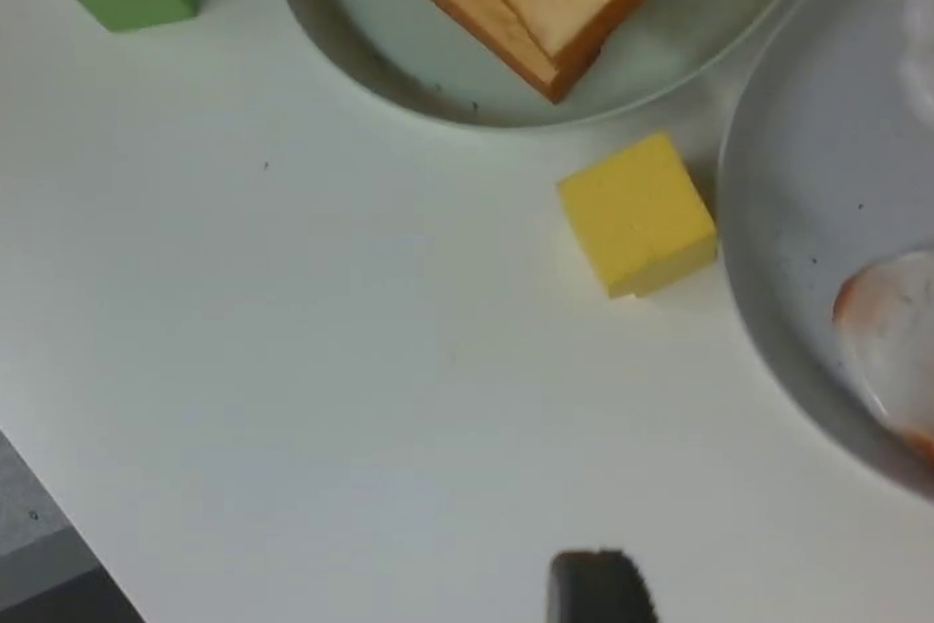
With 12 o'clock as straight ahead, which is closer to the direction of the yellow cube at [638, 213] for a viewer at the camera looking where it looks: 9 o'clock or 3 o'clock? 3 o'clock
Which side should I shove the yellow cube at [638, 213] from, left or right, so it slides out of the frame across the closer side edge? left
